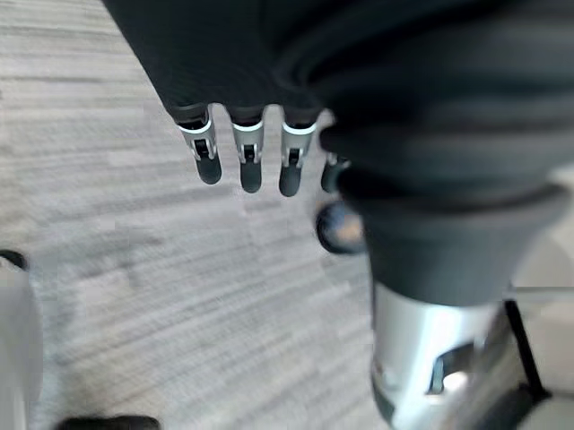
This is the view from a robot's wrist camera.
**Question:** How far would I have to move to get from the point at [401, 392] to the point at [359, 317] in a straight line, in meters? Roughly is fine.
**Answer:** It's about 0.76 meters.

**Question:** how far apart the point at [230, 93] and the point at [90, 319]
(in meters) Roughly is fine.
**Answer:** I get 0.58 meters.

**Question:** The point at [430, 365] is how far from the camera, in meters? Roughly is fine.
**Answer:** The depth is 0.08 meters.

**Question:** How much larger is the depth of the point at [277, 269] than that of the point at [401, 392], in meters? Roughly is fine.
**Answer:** by 0.61 meters

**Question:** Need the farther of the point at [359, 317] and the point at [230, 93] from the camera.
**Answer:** The point at [359, 317].

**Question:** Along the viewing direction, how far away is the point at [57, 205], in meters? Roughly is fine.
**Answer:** About 0.51 meters from the camera.

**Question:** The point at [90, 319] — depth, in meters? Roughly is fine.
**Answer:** Roughly 0.51 meters.

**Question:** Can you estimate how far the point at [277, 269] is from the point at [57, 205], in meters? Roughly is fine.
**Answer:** Somewhere around 0.45 meters.

